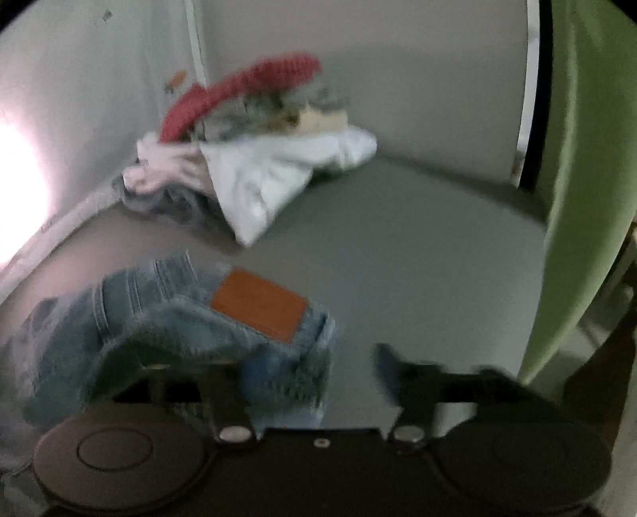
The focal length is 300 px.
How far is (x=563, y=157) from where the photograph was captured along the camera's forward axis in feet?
0.956

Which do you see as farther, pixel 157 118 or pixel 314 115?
pixel 157 118

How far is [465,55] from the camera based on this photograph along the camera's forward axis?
0.314 m

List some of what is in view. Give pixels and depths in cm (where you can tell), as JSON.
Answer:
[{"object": "waistband", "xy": [167, 318]}, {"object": "cushion", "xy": [398, 259], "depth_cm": 30.5}]

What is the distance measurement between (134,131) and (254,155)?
1.492 feet

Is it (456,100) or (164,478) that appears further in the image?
(456,100)

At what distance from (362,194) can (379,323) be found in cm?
22.2

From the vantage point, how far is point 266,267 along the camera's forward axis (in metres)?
0.317

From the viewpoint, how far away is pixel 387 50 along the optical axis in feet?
1.208

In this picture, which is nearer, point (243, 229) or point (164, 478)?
point (164, 478)

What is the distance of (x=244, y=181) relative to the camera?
0.279m

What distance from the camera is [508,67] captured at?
290 mm

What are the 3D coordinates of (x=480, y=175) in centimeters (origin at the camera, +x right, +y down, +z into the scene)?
(26.0, -17.5, 42.9)

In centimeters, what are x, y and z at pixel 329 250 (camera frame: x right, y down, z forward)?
(0.5, -3.3, 32.7)

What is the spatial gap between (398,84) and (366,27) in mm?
118

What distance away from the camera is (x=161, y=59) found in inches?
17.96

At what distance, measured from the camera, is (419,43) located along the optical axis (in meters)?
0.335

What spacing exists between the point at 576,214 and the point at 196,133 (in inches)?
20.79
